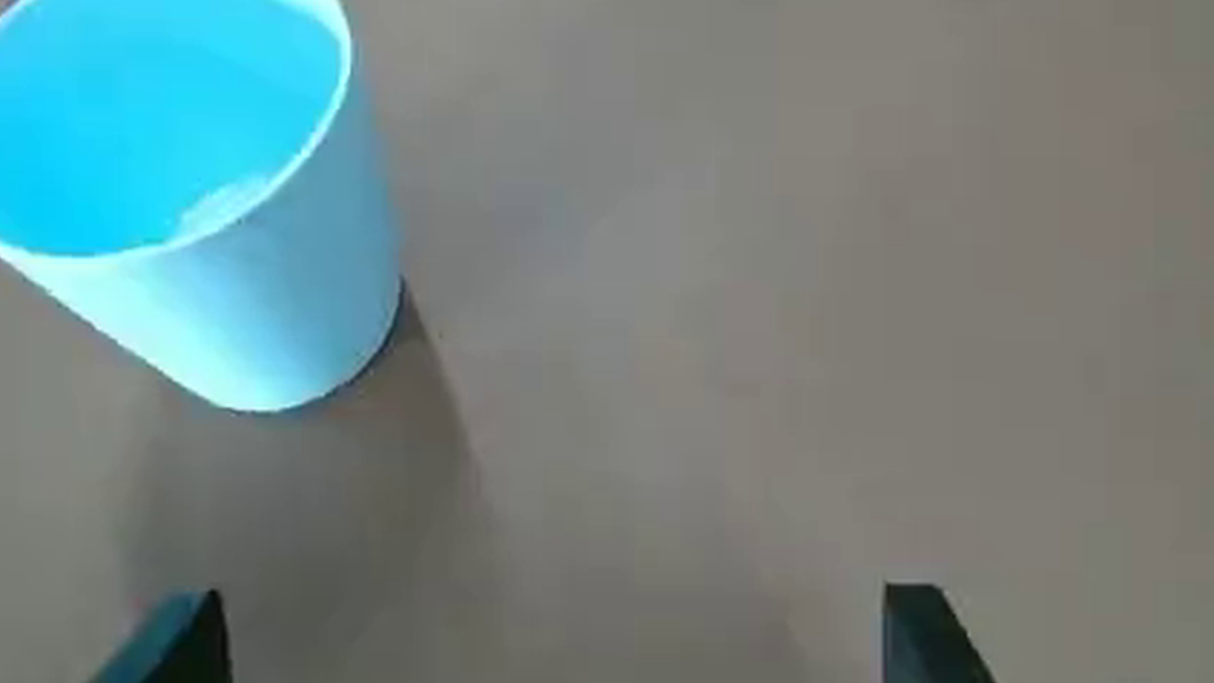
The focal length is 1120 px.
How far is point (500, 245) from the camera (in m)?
0.275
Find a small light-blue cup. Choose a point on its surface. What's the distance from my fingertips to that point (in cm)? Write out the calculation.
Where the fingertips would meet: at (565, 595), depth ~ 15.6 cm
Small light-blue cup: at (153, 130), depth ~ 24.5 cm
Ahead = object depth - fingertip depth = 24.5 - 15.6 = 8.9 cm
Right of the fingertips ~ -9.6 cm
Down from the fingertips ~ -7.1 cm
Distance = sqrt(ahead**2 + right**2 + down**2) = sqrt(8.9**2 + (-9.6)**2 + (-7.1)**2) = 14.9 cm
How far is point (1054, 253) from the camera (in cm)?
26.3
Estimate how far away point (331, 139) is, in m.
0.193
